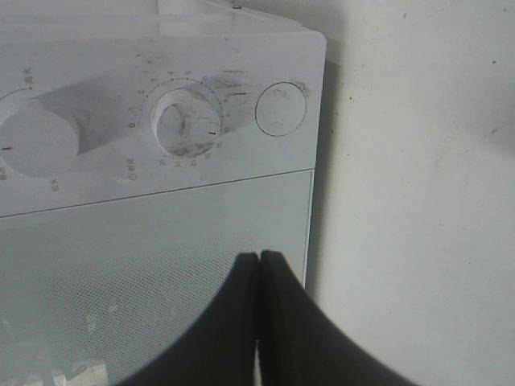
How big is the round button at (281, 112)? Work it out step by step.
Physical size: about 3.4 cm
Edges: (281, 83), (281, 135)
Size in the image = 135 - 83 = 52 px
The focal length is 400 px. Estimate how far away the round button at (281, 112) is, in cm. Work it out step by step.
Distance from the camera = focal length * physical size / size in the image = 400 * 3.4 / 52 = 26.2 cm
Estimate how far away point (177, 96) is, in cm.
22.2
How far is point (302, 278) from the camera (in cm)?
33.7
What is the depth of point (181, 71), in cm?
22.7
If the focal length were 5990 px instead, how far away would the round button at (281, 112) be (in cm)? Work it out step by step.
Distance from the camera = focal length * physical size / size in the image = 5990 * 3.4 / 52 = 391.7 cm
